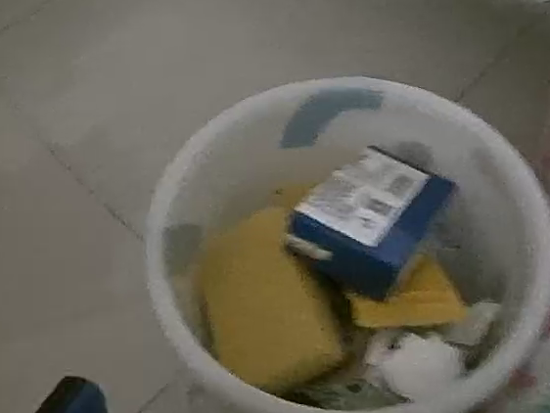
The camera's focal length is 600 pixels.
Where is the blue carton located at column 374, row 220 relative to the white bin located at column 516, row 208 in the image, left or right? left
Does the blue carton located at column 374, row 220 measure less than 10cm in width? Yes
